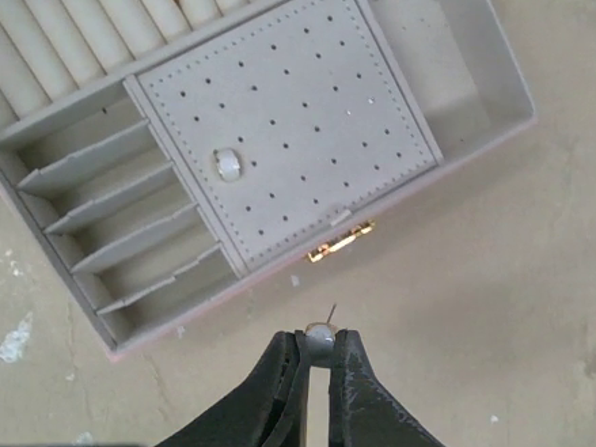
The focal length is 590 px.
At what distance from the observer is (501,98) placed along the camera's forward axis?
0.288 metres

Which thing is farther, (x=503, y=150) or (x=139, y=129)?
(x=503, y=150)

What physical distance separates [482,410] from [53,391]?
26.1 centimetres

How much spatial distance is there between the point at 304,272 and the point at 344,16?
0.147 m

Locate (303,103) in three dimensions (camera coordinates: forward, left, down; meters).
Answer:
(0.267, -0.003, -0.054)

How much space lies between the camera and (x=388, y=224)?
35.1 cm

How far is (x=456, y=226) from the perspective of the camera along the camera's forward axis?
357 millimetres

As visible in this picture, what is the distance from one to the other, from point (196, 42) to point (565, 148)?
24.3 cm

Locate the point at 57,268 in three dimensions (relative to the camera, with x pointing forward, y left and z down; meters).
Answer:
(0.245, 0.096, 0.018)

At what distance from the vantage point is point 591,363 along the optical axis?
379 mm

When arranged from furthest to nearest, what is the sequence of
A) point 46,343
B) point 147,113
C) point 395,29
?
point 46,343, point 395,29, point 147,113

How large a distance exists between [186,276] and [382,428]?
210 mm

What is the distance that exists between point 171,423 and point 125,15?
8.69 inches

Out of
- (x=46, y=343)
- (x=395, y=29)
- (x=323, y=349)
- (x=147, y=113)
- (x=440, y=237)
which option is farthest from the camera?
(x=440, y=237)

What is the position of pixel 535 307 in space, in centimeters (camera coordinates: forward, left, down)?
(36.9, -15.7, 5.5)

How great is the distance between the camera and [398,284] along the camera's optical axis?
1.164 ft

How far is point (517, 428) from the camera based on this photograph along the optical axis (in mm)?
375

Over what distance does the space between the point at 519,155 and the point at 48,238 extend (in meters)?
0.270

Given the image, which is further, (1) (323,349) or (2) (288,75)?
(2) (288,75)

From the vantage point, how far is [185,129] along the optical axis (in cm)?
25.7

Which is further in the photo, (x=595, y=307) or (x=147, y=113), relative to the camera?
(x=595, y=307)

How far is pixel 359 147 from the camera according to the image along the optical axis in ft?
0.881

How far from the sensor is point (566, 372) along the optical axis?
0.377 m
